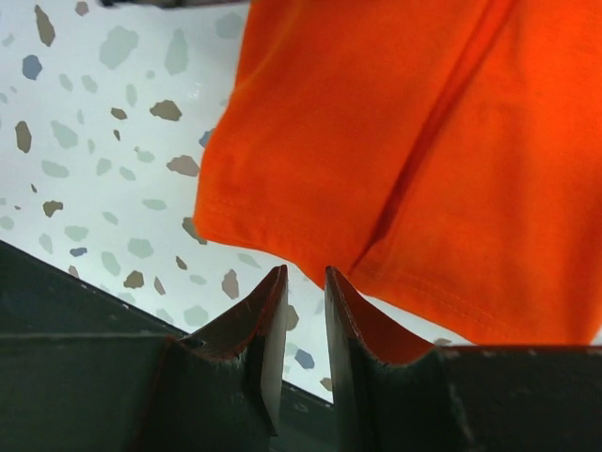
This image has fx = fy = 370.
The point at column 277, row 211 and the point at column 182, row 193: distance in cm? 6.4 centimetres
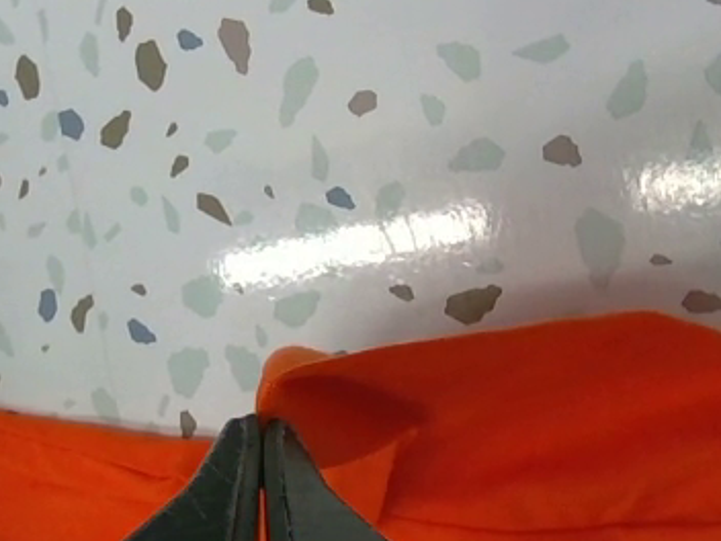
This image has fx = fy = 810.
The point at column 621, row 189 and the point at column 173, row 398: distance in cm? 18.6 centimetres
